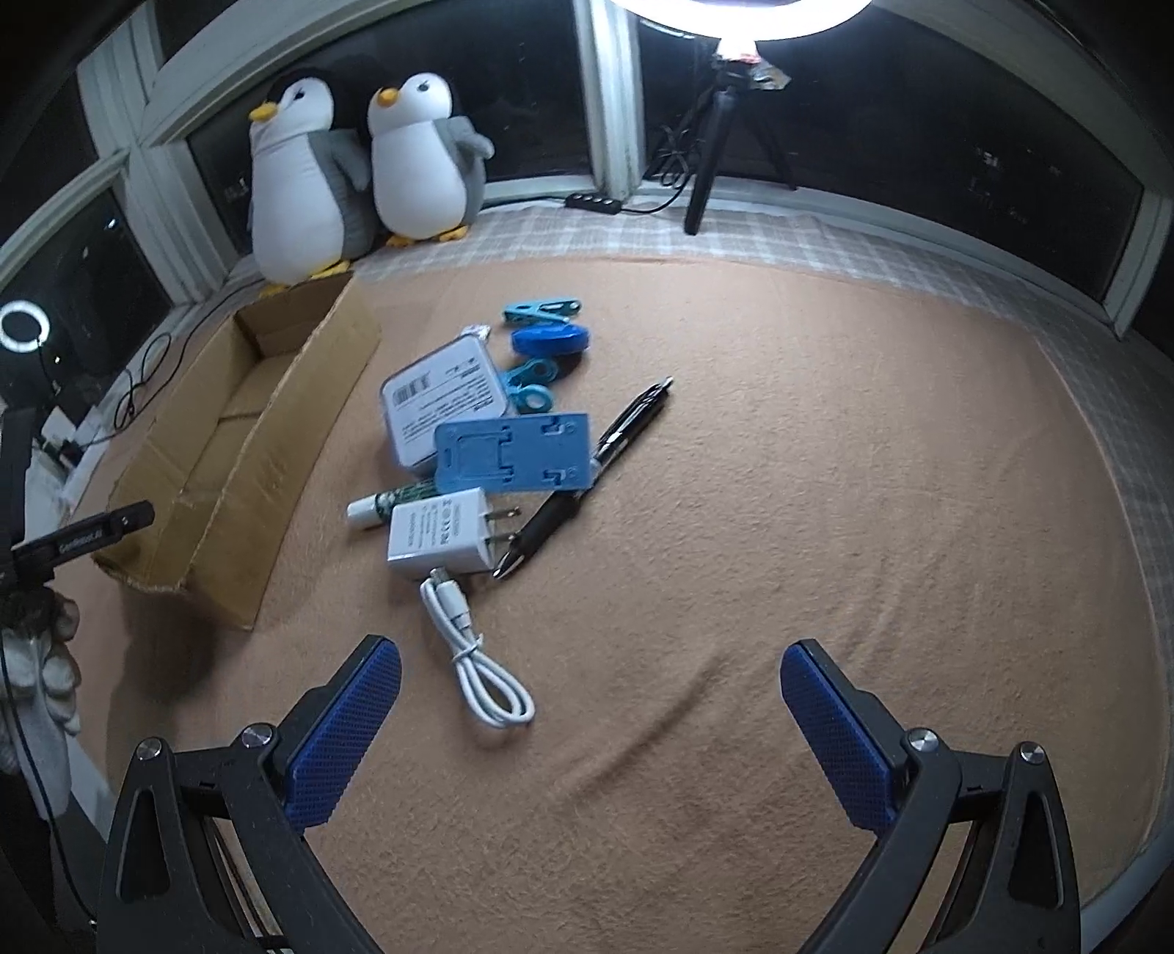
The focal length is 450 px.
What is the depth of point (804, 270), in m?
0.326
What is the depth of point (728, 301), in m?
0.305
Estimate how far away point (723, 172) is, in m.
0.421
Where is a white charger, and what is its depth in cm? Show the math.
Location: (434, 539)
Edges: (450, 493), (456, 574)
Size in pixels = sqrt((456 - 450)**2 + (574 - 493)**2) = 81 px
Physical size ~ 3.8 cm
Depth = focal length * physical size / size in pixels = 450 * 3.8 / 81 = 21.1 cm
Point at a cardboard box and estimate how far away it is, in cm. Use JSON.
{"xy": [243, 470], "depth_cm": 18.6}
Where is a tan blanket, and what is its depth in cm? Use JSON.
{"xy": [807, 478], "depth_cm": 22.0}
